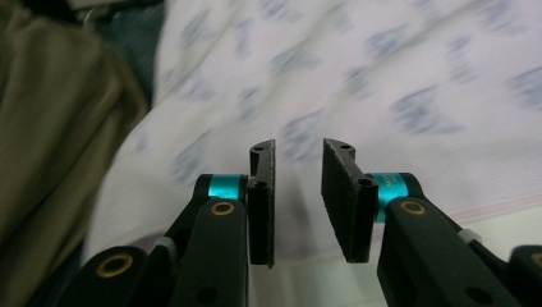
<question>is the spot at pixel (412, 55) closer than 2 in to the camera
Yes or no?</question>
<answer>No.</answer>
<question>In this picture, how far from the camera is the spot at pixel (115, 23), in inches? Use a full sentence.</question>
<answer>Measured from the camera, the spot at pixel (115, 23) is 13.6 in away.</answer>
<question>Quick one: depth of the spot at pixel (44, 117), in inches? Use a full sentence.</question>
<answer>In camera coordinates, the spot at pixel (44, 117) has a depth of 8.1 in.</answer>
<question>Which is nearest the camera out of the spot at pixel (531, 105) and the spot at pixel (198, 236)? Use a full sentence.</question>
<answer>Between the spot at pixel (531, 105) and the spot at pixel (198, 236), the lens is nearest to the spot at pixel (198, 236).</answer>
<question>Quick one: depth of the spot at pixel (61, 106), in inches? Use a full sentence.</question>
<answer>As far as I can tell, the spot at pixel (61, 106) is 8.6 in from the camera.</answer>
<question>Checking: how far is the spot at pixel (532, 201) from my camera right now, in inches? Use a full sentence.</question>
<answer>The spot at pixel (532, 201) has a depth from the camera of 4.3 in.</answer>
